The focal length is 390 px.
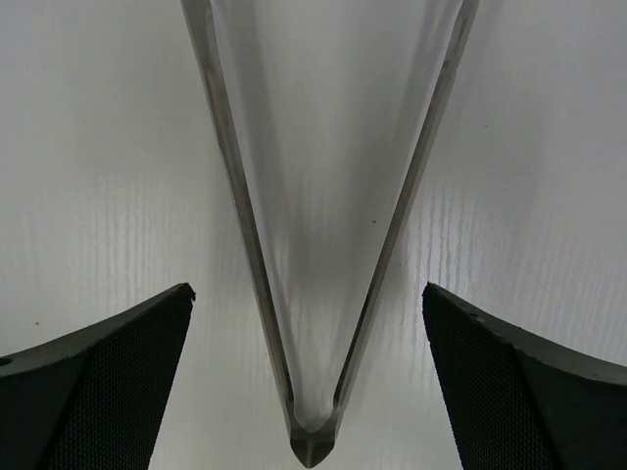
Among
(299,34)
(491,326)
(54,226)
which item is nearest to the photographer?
(491,326)

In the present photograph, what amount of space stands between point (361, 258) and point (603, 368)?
0.118m

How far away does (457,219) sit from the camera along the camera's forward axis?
181 millimetres

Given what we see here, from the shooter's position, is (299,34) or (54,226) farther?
(54,226)

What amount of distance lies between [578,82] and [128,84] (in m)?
0.204

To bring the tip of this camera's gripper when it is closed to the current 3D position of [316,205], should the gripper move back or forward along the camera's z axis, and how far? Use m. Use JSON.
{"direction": "forward", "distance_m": 0.035}

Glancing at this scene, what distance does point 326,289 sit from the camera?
0.191 m

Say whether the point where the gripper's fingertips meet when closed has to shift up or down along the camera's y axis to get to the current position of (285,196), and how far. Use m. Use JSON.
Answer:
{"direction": "up", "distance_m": 0.040}

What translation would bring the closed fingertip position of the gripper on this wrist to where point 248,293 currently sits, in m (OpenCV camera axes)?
(-0.029, 0.008, 0.045)

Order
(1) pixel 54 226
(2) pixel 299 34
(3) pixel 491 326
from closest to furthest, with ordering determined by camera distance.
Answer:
(3) pixel 491 326
(2) pixel 299 34
(1) pixel 54 226

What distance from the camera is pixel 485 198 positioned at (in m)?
0.179

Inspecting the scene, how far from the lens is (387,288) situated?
0.189m

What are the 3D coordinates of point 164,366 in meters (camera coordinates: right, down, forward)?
(-0.048, 0.041, 0.122)

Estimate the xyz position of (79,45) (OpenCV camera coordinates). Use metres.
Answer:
(-0.109, -0.090, 0.176)

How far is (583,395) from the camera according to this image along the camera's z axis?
6.2 cm

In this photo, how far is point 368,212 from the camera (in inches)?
7.21

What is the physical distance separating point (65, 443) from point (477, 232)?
17.2 cm

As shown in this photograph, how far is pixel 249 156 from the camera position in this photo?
18.1cm

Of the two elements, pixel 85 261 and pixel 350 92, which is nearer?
pixel 350 92

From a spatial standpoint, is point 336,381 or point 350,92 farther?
point 336,381

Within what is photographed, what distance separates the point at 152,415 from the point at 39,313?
0.132 metres

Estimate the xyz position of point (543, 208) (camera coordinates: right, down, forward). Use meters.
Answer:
(0.108, -0.014, 0.178)

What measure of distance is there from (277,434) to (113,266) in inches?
4.90

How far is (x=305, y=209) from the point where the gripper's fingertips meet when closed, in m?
0.049

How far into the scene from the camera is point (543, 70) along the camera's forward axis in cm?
16.8

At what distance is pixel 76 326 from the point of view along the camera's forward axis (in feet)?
0.664

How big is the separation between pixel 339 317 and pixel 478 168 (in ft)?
0.320
